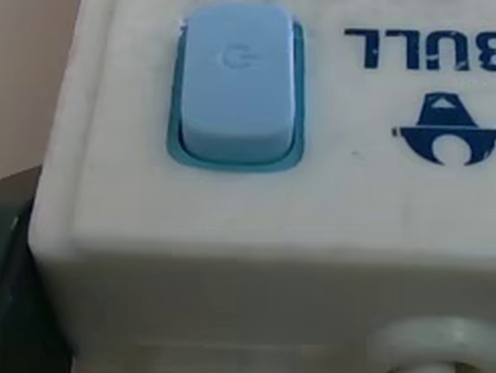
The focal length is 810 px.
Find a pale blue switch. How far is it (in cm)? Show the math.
Pixel: (237, 90)
Edge pixels: (181, 84), (294, 84)
Size in the image = 294 - 181 = 113 px
Actual size ≈ 1.1 cm
Distance from the camera = focal length * actual size / size in the image = 810 * 1.1 / 113 = 7.9 cm
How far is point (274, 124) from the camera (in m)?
0.075
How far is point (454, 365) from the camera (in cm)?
8.1
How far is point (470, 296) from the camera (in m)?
0.073
